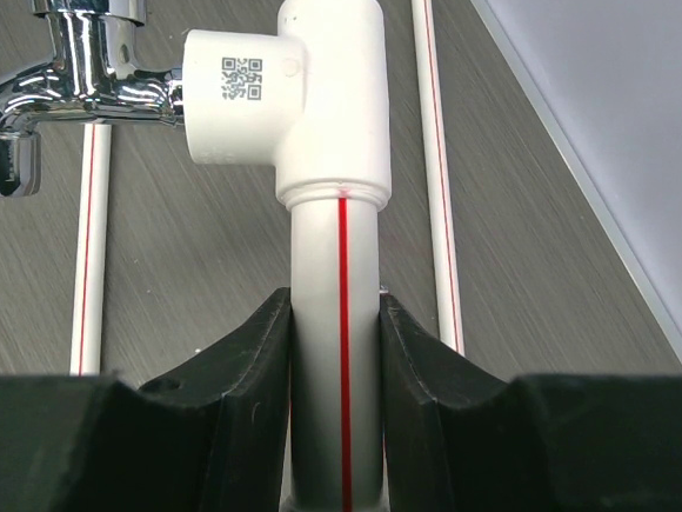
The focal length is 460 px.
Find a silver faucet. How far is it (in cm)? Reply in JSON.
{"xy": [92, 82], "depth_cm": 12.0}
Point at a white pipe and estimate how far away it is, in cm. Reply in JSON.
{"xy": [434, 147], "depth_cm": 54.4}
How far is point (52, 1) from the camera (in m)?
0.11
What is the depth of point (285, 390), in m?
0.11
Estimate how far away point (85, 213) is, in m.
0.46
